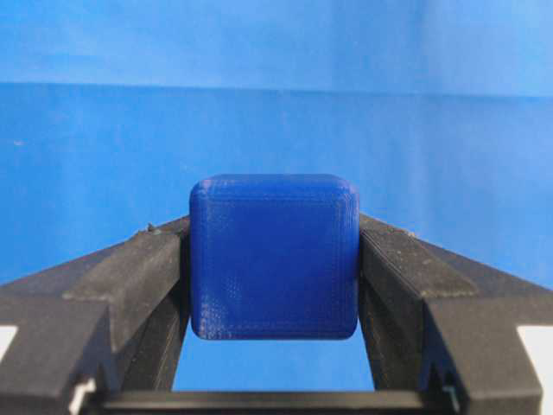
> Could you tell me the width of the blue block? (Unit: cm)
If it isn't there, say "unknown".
4.1
